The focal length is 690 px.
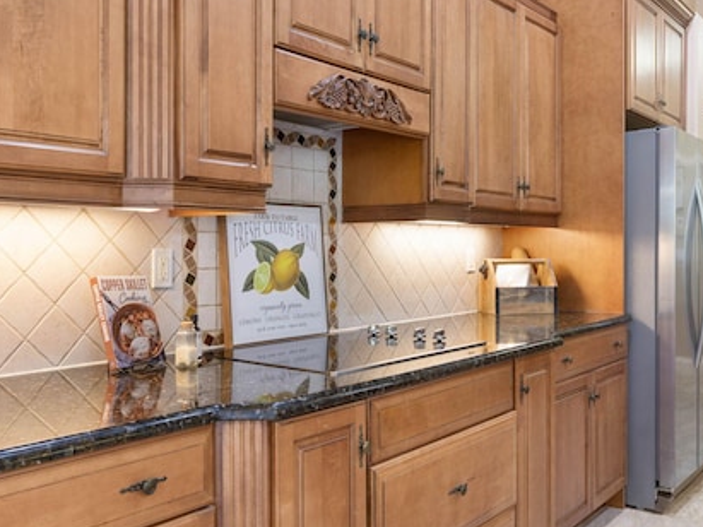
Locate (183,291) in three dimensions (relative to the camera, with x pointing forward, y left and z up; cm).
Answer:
(211, 52, -9)

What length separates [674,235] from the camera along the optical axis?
3.27 m

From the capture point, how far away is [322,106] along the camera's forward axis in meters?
2.05

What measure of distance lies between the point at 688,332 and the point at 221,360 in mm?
2460

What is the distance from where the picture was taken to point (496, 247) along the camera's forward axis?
367cm

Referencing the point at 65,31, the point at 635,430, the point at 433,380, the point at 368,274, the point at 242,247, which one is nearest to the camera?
the point at 65,31

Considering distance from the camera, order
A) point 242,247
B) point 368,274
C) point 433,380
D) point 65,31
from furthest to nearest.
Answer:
1. point 368,274
2. point 242,247
3. point 433,380
4. point 65,31

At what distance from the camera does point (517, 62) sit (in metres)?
3.13

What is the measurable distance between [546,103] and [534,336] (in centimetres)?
134

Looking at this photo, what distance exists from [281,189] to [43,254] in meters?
0.91

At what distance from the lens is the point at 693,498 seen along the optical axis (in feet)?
11.5

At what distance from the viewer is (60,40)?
146cm

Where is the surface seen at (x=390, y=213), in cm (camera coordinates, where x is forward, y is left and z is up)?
(261, -15, 19)

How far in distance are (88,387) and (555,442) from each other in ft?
5.88

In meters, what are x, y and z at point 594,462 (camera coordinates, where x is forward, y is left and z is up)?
(3.05, -1.05, -0.87)

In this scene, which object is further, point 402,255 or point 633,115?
point 633,115

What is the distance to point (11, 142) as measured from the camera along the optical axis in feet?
4.54

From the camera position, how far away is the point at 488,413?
85.9 inches

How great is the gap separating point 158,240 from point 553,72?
2.28 meters

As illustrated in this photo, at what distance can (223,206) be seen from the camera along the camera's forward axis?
1.77m

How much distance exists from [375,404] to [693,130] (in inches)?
131

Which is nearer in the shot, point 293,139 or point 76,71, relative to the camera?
point 76,71
